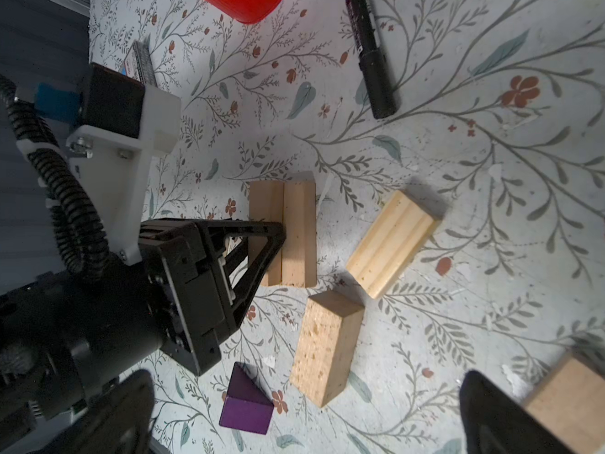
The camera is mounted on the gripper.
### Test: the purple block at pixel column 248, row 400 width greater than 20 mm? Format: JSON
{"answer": true}

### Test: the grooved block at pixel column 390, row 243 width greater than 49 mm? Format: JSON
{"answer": false}

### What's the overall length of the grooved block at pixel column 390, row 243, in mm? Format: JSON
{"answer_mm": 59}

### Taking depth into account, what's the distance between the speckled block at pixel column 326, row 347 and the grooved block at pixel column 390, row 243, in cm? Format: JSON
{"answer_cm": 7.4}

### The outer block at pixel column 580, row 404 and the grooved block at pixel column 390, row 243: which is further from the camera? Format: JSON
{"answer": "grooved block"}

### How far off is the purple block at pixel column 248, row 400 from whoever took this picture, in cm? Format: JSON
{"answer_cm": 25.8}

